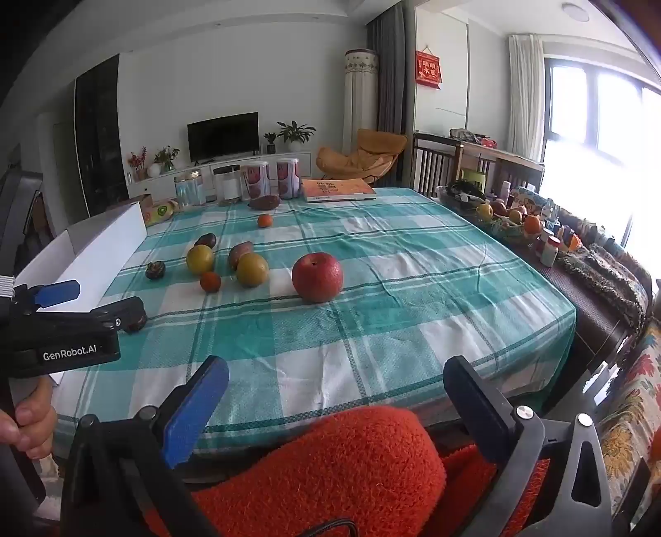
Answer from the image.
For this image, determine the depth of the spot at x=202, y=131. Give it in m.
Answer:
~2.26 m
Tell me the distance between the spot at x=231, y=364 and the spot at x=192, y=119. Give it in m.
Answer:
~3.18 m
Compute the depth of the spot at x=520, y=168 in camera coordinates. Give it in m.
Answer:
~2.21 m
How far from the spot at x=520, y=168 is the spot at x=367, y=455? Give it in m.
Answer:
~3.38 m
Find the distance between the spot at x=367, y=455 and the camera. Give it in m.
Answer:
~0.14 m
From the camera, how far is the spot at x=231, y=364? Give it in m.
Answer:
~0.24 m
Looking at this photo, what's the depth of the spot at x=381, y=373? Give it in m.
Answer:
~0.24 m
